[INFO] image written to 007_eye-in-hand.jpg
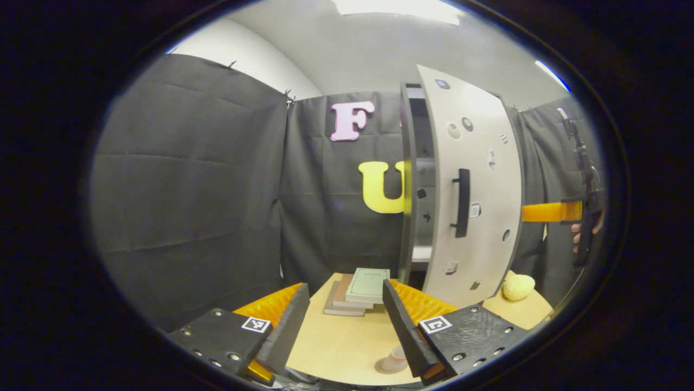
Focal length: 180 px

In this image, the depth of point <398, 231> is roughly 1.014 m.
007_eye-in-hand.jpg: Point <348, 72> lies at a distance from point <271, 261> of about 3.052 m.
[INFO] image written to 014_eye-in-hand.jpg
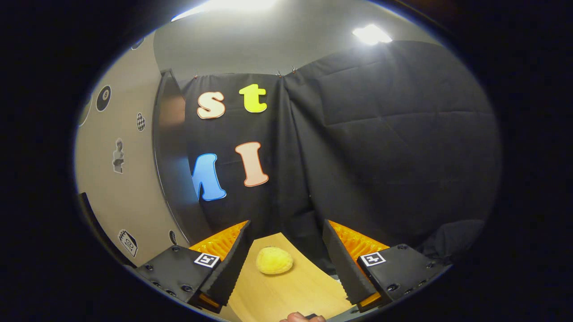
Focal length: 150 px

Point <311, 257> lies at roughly 0.838 m from the camera.
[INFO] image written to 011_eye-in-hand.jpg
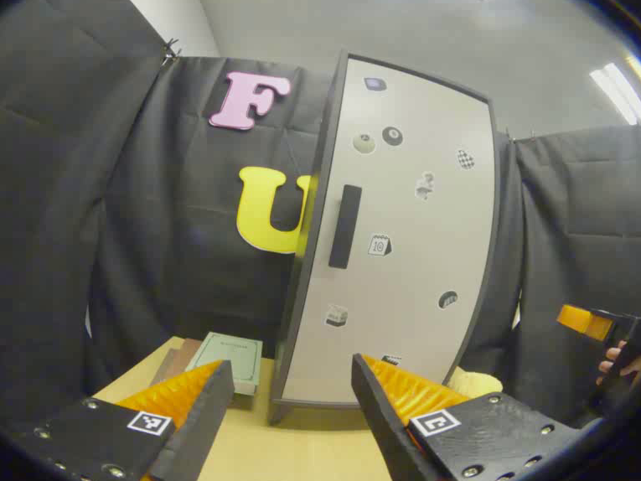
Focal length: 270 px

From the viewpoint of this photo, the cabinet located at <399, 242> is 0.508 m away.
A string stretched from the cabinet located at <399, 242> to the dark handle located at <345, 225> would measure 0.121 m.
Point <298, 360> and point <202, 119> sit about 1.132 m from each other.
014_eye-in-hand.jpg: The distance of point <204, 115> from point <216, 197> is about 0.572 m.
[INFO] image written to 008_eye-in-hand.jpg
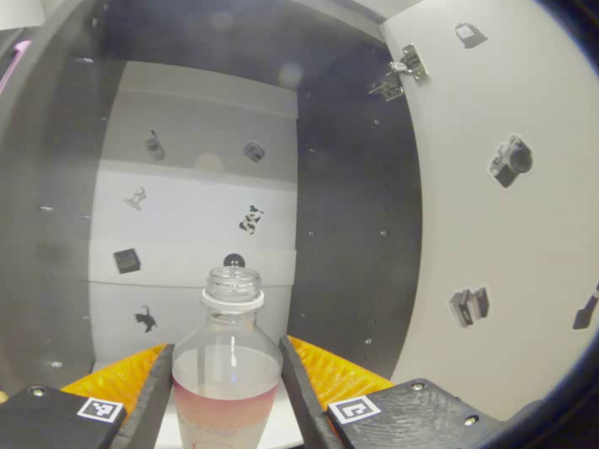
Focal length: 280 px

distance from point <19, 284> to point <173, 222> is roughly 0.338 m
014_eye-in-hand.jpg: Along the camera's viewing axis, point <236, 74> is 0.826 m out.
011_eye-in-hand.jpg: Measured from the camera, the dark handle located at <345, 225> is 0.470 m away.
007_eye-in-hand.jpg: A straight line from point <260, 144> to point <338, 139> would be 0.550 m long.
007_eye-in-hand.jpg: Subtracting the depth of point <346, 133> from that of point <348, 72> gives 0.932 m.
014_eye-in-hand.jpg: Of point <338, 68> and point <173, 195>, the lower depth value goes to point <173, 195>.
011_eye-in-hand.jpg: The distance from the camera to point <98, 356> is 0.764 m.
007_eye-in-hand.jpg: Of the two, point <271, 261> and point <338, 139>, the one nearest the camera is point <271, 261>.
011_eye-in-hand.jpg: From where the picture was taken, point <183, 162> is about 0.962 m away.
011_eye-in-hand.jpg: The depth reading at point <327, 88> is 1.155 m.
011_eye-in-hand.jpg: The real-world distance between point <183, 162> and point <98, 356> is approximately 1.068 m.
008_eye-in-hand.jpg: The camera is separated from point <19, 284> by 0.103 m.
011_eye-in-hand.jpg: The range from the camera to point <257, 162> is 1.037 m.
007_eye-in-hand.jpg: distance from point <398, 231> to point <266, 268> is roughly 0.891 m
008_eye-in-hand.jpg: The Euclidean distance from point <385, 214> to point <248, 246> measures 0.269 m.
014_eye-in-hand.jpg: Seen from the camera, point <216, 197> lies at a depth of 0.737 m.
